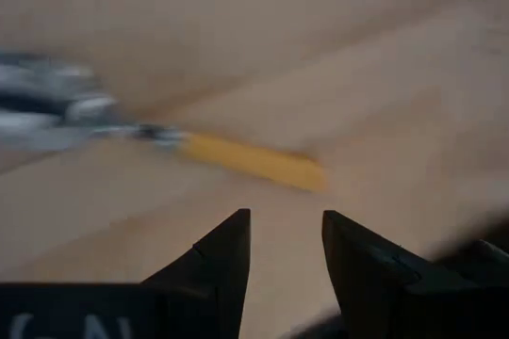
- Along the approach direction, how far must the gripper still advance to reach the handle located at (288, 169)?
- 8.4 cm
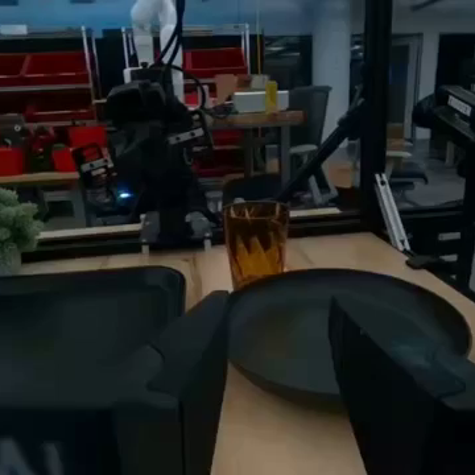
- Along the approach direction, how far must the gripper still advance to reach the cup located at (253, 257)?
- 40.0 cm
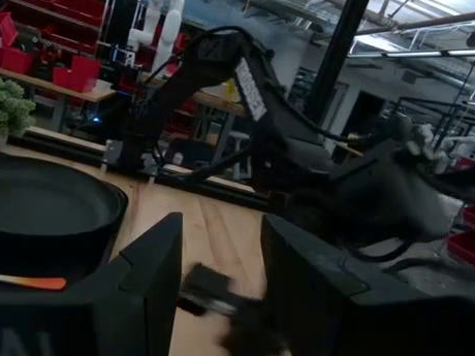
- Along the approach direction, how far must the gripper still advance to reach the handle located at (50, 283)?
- 18.9 cm
